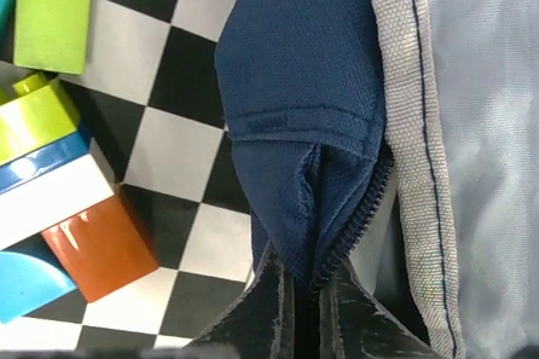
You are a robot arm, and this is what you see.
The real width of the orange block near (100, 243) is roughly 3 cm.
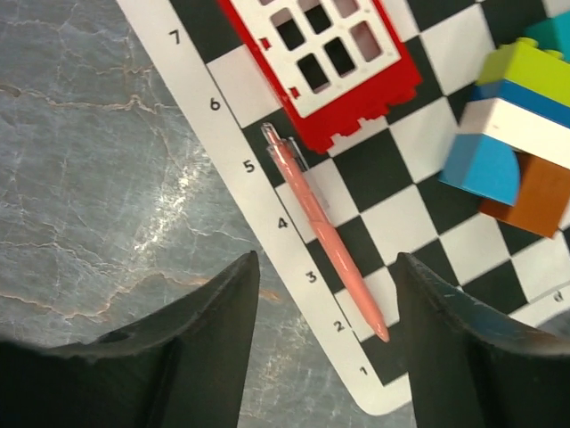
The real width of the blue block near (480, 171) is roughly 4 cm.
